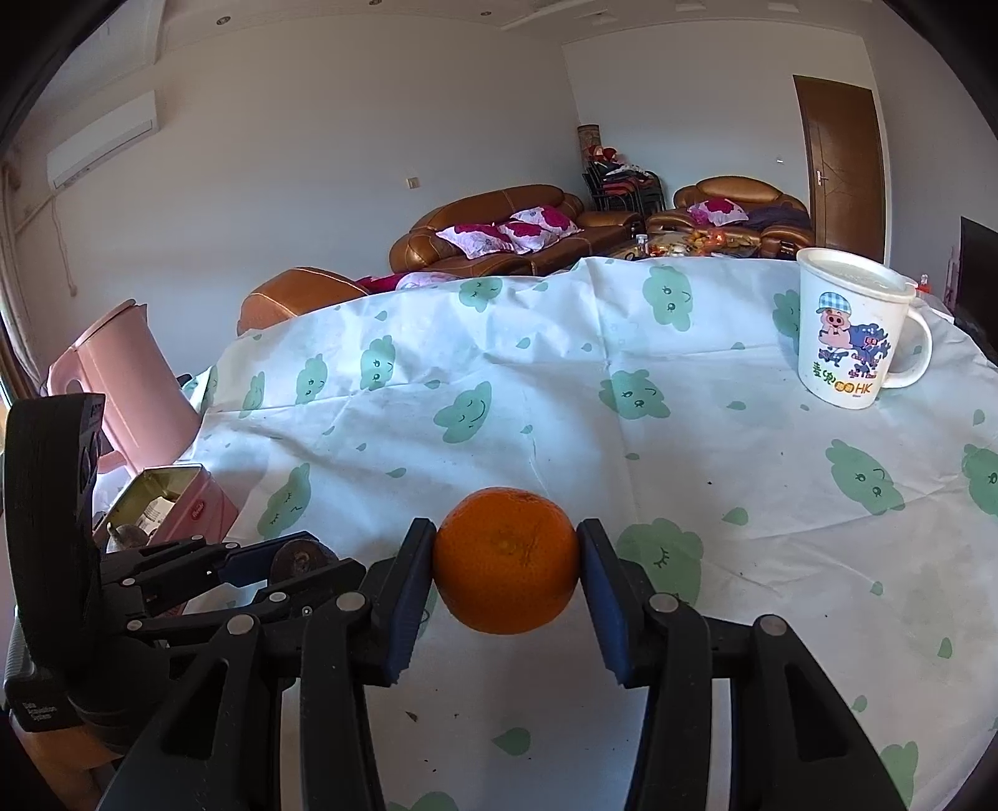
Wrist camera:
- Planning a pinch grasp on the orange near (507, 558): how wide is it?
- A gripper closing on the orange near (507, 558) needs an opening of about 0.043 m.
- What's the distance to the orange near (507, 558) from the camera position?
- From where the picture was taken, the orange near (507, 558) is about 0.099 m away.
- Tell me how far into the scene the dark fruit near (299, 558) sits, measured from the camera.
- In this image, the depth of the dark fruit near (299, 558) is roughly 0.154 m.
